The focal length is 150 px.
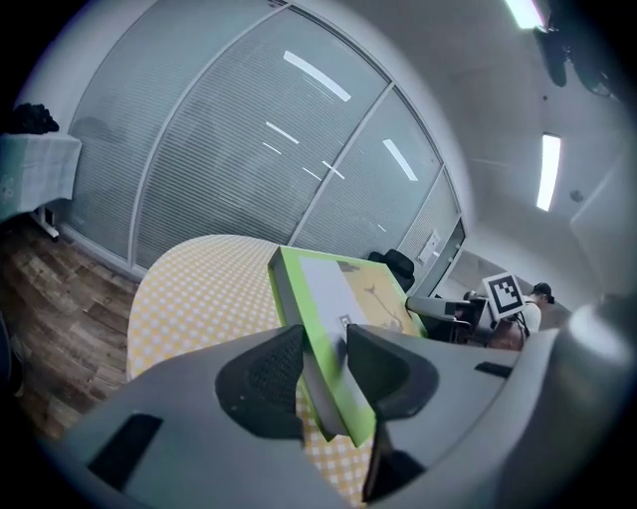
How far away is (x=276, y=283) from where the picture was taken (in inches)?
5.01

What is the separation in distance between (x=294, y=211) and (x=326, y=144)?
1.662 feet

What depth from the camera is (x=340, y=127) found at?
84.3 cm

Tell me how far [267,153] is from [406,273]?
4.709 feet

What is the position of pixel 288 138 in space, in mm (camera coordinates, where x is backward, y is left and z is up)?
(-773, 202, 712)

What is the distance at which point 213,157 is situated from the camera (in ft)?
2.17

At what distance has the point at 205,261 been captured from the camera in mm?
323

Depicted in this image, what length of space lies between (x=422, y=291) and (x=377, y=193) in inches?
96.62

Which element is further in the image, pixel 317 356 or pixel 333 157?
pixel 333 157

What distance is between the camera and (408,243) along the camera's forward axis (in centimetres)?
157.8

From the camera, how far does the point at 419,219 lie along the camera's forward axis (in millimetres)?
1492

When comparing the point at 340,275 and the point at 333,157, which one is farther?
the point at 333,157

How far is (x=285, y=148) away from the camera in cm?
79.5

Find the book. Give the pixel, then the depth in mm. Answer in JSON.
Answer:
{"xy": [328, 299], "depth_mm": 124}

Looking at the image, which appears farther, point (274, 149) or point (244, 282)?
point (274, 149)

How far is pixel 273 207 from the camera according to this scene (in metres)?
0.92

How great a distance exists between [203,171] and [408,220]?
1.78 meters

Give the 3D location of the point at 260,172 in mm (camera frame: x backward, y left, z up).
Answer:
(-805, 368, 499)
